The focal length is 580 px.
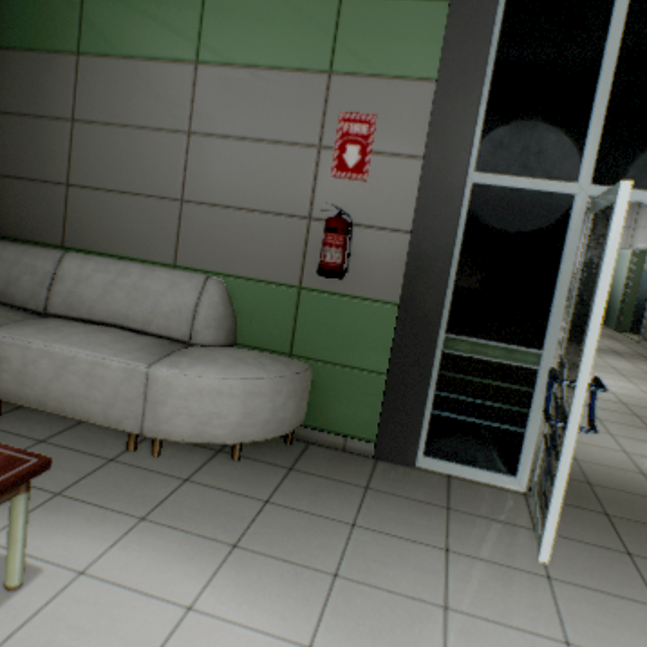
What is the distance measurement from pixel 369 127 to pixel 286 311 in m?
1.41

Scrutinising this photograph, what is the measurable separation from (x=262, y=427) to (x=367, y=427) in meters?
0.84

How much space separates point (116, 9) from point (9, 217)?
1.85 meters

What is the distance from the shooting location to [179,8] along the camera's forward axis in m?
4.07

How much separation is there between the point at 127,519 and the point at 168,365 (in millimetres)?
974

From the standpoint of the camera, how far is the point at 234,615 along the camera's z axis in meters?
2.33

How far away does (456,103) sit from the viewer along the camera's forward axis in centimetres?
375

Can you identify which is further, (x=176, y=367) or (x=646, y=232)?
(x=646, y=232)

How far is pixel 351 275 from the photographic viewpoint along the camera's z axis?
407 cm

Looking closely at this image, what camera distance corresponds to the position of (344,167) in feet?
13.1

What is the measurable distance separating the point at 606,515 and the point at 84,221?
4.28m

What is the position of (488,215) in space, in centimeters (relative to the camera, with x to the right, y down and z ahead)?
(108, -72, 386)

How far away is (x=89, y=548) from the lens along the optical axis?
2.59 metres

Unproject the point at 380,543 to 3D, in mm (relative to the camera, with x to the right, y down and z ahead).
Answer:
(288, 1136, 3063)

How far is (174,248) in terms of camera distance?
4.33 meters

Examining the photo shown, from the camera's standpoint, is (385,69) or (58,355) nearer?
(58,355)

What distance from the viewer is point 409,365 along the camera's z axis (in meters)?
4.05

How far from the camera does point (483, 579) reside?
2897 mm

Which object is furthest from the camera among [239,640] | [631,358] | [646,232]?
[646,232]

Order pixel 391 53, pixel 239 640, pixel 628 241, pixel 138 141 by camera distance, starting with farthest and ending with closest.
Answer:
1. pixel 628 241
2. pixel 138 141
3. pixel 391 53
4. pixel 239 640

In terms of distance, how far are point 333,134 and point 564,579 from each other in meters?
2.99

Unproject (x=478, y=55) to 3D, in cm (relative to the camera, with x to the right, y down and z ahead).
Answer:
(97, -171, 368)
